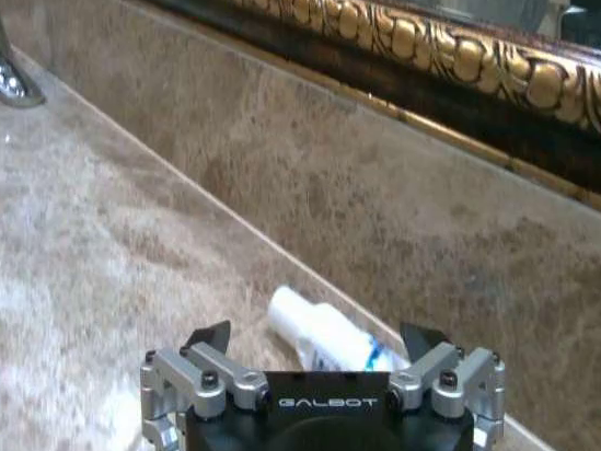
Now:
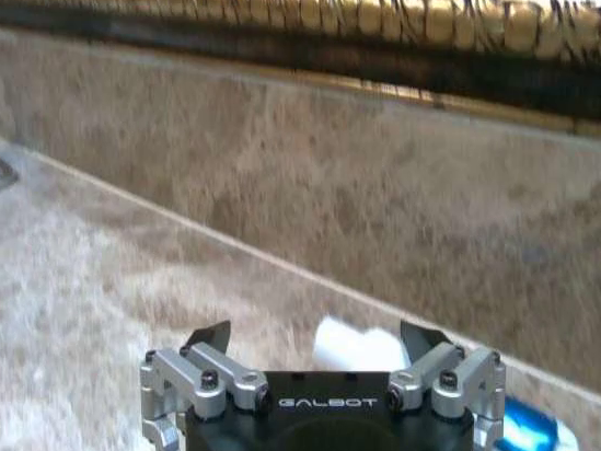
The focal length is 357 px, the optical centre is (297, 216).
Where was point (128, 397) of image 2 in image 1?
[98, 300]
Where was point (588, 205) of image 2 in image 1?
[514, 236]
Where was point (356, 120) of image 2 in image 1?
[332, 115]
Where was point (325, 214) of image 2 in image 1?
[298, 195]
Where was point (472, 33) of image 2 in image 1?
[428, 56]
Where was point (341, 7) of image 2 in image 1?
[326, 9]
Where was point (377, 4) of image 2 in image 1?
[355, 13]
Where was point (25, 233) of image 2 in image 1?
[41, 149]
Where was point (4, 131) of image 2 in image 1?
[41, 58]
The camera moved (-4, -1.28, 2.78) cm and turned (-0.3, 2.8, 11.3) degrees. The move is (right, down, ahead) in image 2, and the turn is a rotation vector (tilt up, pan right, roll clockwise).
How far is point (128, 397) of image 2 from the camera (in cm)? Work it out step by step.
Match in image 1: (98, 300)
Lens distortion: small, but non-square pixels can throw off triangulation
Estimated depth ~ 23.3 cm
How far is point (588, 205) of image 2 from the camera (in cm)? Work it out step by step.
Match in image 1: (514, 236)
Lens distortion: small
Without the rotation = (514, 236) rotated by (0.3, -2.8, -11.3) degrees = (490, 194)
Parallax in x = 490 - 588 = -98 px
Pixels from centre = 490 - 297 = 193 px
Depth = (focal length * move right - pixels from centre * move ahead) / parallax = (357 * (-4) - 193 * 2.78) / (-98) = (-1428 - 536.54) / (-98) = -1964.54 / (-98) = 20.0 cm
